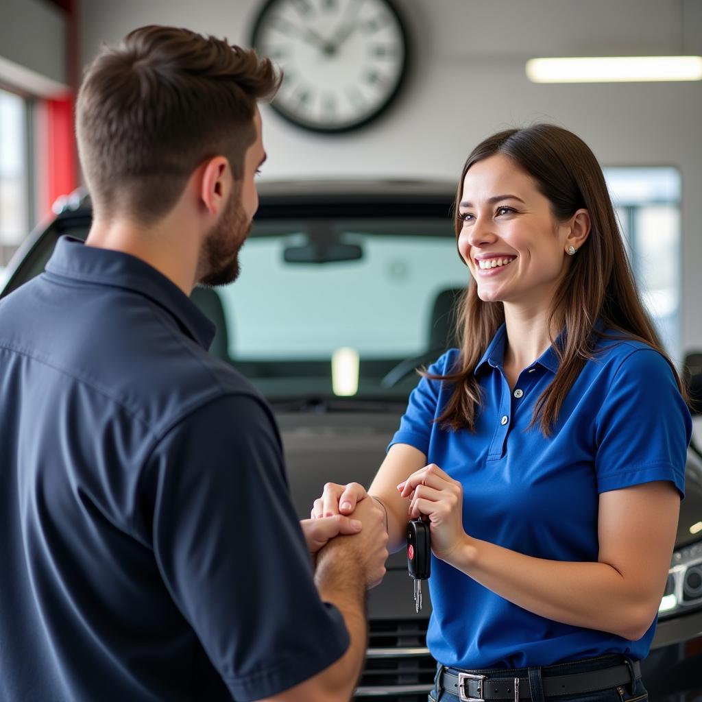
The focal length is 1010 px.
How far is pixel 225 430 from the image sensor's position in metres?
0.95

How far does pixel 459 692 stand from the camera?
150 cm

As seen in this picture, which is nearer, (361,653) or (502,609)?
(361,653)

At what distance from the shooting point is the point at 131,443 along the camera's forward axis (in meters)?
0.95

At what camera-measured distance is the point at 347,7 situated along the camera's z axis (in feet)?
23.2

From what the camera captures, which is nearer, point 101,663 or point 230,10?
point 101,663

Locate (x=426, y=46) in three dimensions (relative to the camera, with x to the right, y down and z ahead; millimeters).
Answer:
(536, -2157, 7176)

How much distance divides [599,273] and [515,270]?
0.13 metres

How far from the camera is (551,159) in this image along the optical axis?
159cm

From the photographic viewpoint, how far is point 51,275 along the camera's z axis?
112 centimetres

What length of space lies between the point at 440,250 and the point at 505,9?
15.9ft

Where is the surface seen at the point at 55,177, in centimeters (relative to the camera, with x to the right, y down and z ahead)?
(-213, -126, 733)

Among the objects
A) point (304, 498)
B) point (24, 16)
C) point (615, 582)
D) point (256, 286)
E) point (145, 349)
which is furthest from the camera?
point (24, 16)

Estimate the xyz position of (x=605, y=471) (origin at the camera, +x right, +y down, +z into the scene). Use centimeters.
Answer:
(36, 17, 144)

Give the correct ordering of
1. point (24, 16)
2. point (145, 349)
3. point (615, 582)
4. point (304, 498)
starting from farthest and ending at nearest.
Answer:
1. point (24, 16)
2. point (304, 498)
3. point (615, 582)
4. point (145, 349)

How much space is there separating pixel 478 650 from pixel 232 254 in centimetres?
71

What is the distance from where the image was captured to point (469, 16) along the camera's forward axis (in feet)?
23.5

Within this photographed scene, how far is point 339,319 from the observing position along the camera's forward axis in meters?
3.31

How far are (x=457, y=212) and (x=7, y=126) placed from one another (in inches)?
235

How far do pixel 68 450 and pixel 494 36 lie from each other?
6714 millimetres

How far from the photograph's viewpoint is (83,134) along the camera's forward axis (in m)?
1.11

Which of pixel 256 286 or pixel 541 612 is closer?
pixel 541 612

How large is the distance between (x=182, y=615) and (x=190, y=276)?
36 centimetres
